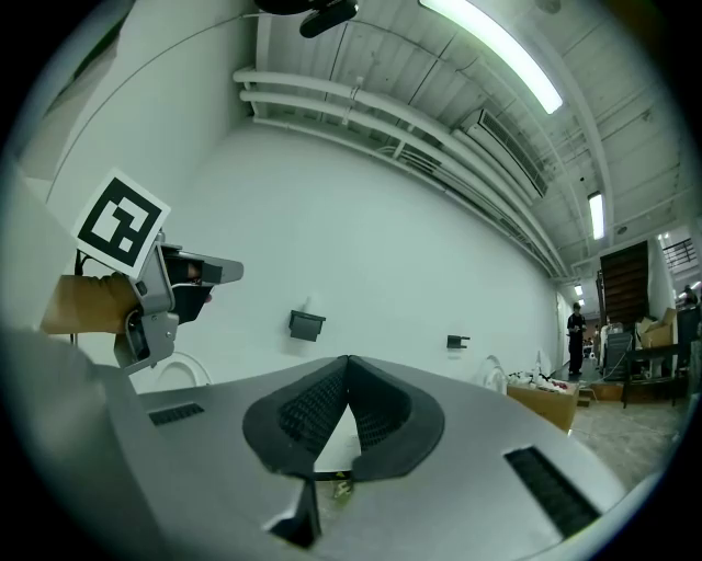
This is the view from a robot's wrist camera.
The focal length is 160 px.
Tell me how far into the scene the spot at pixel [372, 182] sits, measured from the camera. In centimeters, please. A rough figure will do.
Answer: about 122 centimeters
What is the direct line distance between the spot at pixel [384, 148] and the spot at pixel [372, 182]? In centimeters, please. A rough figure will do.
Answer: about 45 centimeters
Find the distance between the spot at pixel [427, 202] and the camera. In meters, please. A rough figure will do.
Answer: about 1.35 meters
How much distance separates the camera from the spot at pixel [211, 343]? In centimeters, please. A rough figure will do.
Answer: about 68 centimeters
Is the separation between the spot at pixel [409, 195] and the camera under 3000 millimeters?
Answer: yes
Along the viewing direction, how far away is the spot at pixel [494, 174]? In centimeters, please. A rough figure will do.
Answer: about 104 centimeters
